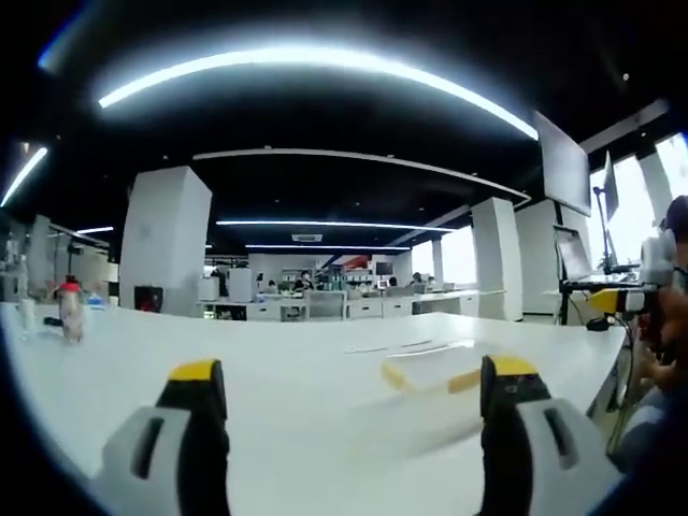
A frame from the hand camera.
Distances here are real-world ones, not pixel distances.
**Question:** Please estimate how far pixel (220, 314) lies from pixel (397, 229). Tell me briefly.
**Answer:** ~14.5 feet

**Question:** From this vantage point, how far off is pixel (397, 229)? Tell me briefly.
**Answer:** The camera is 18.4 feet from pixel (397, 229).

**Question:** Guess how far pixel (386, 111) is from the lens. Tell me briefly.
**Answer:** Approximately 6.8 feet.

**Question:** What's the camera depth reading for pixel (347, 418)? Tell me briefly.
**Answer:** The depth is 0.9 feet.

